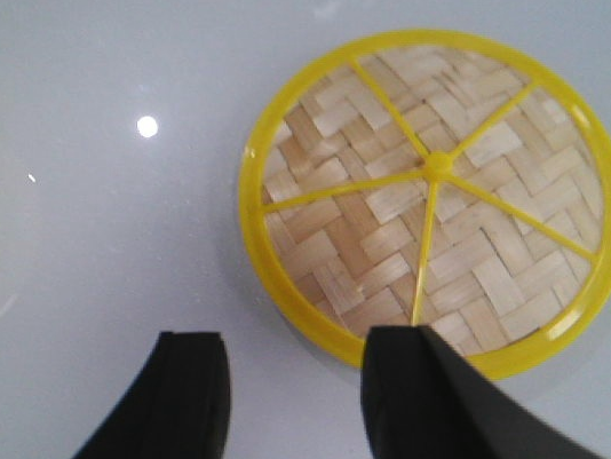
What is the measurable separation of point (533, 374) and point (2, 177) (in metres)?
0.337

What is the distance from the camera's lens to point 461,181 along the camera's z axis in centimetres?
30.4

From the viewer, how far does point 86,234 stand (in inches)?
13.44

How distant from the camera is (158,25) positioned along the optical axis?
38.8 cm

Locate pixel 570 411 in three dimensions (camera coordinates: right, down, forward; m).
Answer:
(0.140, 0.096, 0.309)

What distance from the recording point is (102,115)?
1.202 feet

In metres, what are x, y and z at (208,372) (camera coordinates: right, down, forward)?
(-0.016, 0.024, 0.095)

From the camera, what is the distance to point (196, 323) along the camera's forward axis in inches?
12.78

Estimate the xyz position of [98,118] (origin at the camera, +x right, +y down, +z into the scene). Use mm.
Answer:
(-136, -73, 365)

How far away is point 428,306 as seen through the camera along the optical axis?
296 mm

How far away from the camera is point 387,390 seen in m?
0.094

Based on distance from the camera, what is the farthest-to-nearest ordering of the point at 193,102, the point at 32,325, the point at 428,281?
1. the point at 193,102
2. the point at 32,325
3. the point at 428,281

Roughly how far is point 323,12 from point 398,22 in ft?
0.171

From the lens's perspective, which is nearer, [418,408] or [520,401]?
[418,408]

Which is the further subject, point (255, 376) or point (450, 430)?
point (255, 376)

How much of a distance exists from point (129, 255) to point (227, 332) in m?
0.076

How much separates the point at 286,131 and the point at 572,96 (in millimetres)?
172

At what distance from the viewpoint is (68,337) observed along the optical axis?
1.059 ft

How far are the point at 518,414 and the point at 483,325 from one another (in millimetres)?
226

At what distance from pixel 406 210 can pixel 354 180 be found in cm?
3.3

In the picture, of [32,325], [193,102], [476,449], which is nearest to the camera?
[476,449]

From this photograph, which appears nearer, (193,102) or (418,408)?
(418,408)

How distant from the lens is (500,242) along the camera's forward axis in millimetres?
302
